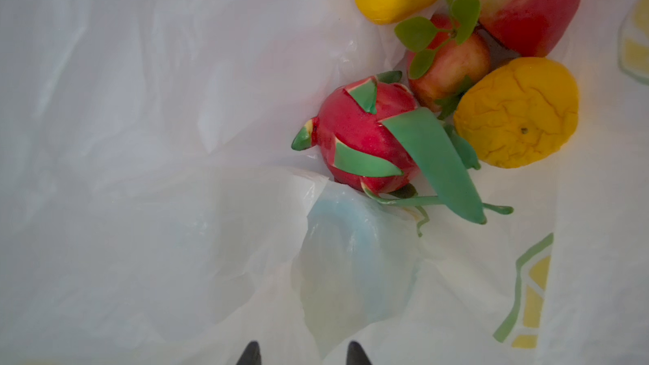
<question>Are both of these false from the camera's view: 'the apples is right of the gripper' and 'the gripper is left of the apples'?
(1) yes
(2) no</question>
<answer>2</answer>
<question>If one sentence says the apples is not left of centre and another says the apples is not right of centre, which sentence is correct, the second or the first?
(1) the second
(2) the first</question>
<answer>2</answer>
<question>Scanning the photo from top to bottom, which of the apples or the orange at (514, 114) would you reach first?
(1) the orange
(2) the apples</question>
<answer>2</answer>
